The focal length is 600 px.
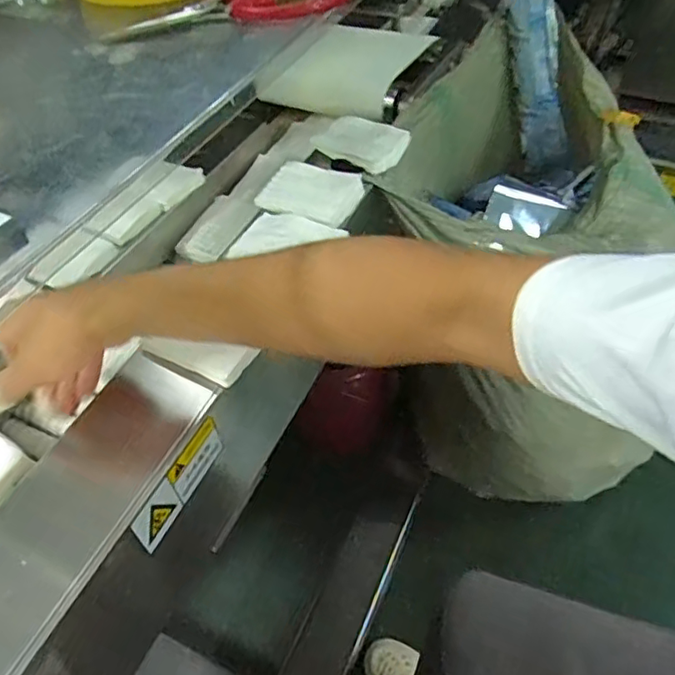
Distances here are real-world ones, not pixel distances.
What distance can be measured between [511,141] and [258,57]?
2.692 feet

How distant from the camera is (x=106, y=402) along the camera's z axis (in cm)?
56.5

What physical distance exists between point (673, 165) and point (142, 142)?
1.99 meters

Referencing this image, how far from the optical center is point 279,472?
4.047 ft

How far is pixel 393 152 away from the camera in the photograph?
67.6cm

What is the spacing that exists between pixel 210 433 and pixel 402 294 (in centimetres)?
21.5

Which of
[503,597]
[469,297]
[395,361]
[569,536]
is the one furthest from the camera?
[569,536]

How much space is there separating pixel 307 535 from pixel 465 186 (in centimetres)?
77.9

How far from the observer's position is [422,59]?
89.2cm

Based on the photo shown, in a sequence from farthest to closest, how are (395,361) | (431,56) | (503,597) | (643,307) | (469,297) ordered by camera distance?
(431,56) > (503,597) > (395,361) > (469,297) > (643,307)

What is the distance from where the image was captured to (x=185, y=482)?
1.582 feet

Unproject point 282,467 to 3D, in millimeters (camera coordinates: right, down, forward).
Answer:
(-112, 265, 1229)

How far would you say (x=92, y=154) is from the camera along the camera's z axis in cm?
32.3

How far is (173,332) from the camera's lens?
42.2 centimetres

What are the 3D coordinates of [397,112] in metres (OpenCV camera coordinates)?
(0.079, -0.297, 0.784)

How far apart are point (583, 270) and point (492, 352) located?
0.09 metres

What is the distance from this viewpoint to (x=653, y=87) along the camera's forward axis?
2076 millimetres

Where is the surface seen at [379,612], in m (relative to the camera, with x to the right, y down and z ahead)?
(0.082, 0.541, 1.202)

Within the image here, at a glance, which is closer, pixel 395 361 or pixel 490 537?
pixel 395 361

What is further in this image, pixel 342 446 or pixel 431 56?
pixel 342 446

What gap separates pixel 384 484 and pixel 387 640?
0.29m

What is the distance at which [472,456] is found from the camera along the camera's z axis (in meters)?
1.15
